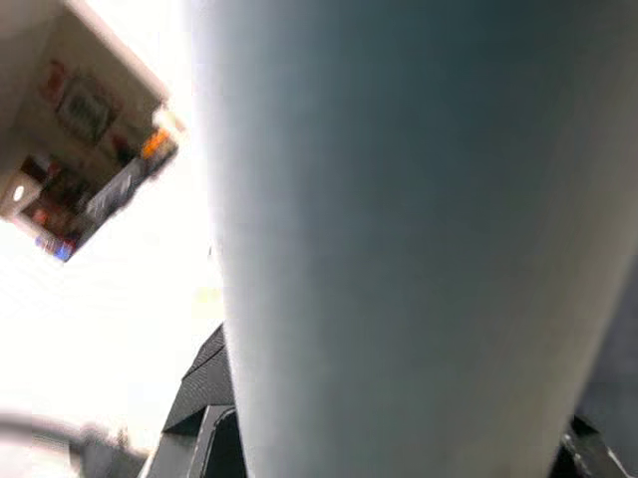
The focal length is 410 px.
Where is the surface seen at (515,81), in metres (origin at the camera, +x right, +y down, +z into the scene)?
(0.018, -0.014, 0.038)

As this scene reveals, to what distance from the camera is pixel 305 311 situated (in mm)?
49

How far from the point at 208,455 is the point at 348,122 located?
2.04 inches

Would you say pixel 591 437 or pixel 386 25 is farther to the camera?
pixel 591 437

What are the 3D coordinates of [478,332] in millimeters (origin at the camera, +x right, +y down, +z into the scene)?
(19, 12, 47)

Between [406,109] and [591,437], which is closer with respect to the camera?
[406,109]

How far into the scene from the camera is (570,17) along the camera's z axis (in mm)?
36

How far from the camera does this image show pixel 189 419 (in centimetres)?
6.6

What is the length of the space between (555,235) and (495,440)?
0.031 metres

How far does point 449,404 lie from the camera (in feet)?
0.170

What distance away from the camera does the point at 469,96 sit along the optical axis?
3.8 cm

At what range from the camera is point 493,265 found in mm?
44

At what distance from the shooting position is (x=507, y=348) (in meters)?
0.049

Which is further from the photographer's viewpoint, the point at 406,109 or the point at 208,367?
the point at 208,367

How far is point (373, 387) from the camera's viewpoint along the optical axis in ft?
0.168

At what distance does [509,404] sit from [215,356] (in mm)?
47

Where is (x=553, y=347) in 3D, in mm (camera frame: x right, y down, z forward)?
(30, 15, 51)

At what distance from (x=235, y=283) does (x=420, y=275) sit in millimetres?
26

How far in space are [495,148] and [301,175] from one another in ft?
0.065

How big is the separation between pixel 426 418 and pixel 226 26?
2.06 inches

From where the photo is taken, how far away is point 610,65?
0.039m
